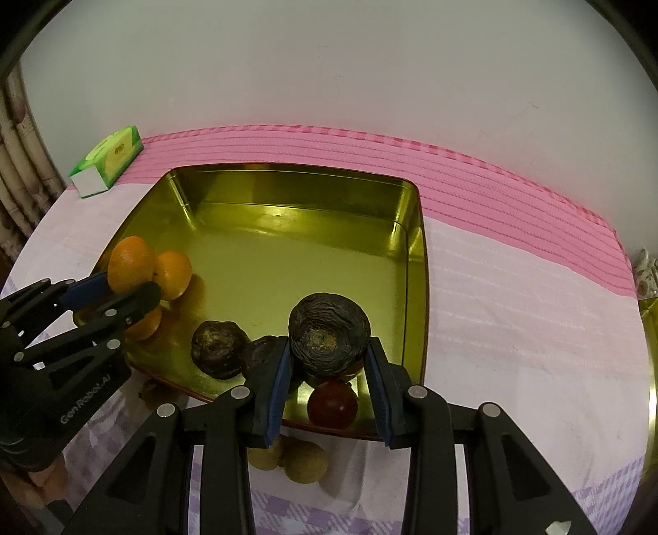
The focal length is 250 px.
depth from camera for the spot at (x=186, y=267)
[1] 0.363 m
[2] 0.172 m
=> [2] 0.172 m
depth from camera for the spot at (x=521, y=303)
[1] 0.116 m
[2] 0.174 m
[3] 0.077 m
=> [2] 0.174 m
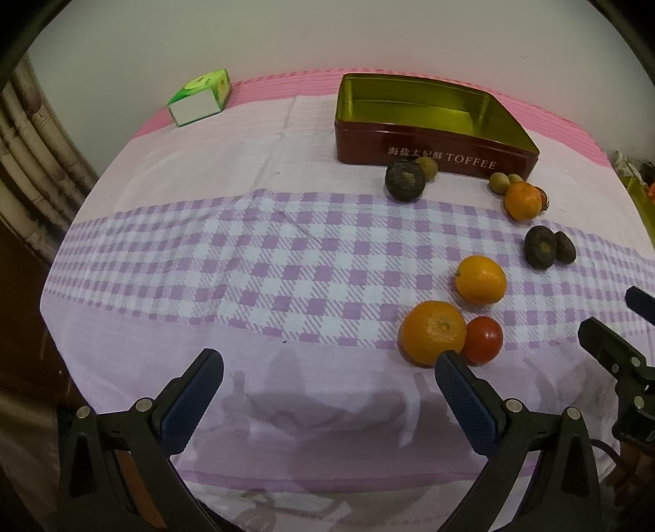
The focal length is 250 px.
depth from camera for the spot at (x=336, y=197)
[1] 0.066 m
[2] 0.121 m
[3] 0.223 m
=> [3] 0.223 m
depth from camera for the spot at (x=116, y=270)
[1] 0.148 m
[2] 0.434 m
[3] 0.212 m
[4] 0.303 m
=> [3] 0.212 m
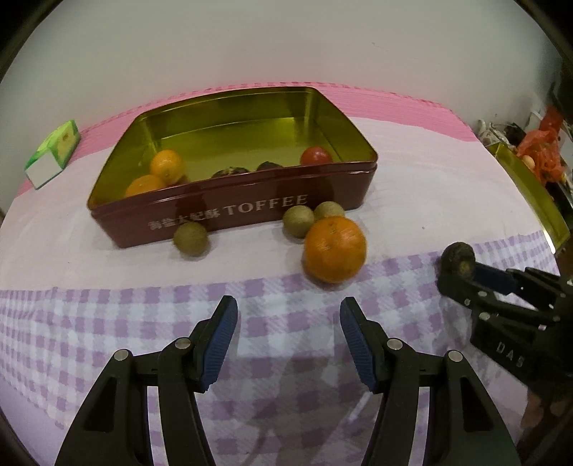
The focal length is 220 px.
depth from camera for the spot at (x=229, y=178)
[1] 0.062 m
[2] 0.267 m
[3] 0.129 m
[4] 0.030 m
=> [3] 0.129 m
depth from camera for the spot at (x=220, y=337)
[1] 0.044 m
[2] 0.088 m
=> [2] 0.088 m
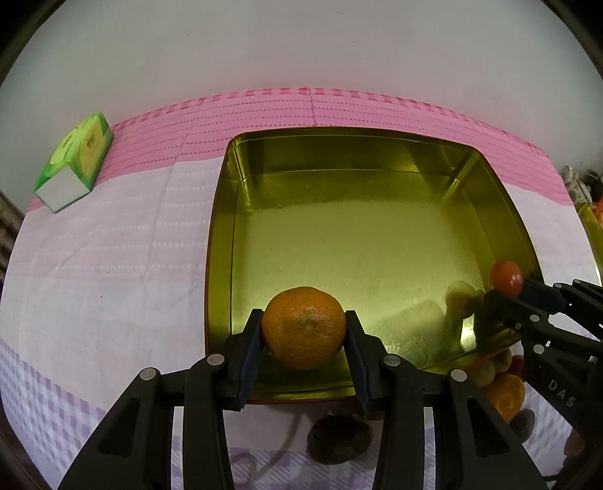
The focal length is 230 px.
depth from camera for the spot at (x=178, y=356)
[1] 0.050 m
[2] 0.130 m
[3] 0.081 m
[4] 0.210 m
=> [2] 0.130 m
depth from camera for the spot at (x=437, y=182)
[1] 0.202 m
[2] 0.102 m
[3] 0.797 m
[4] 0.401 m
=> [1] 0.202 m
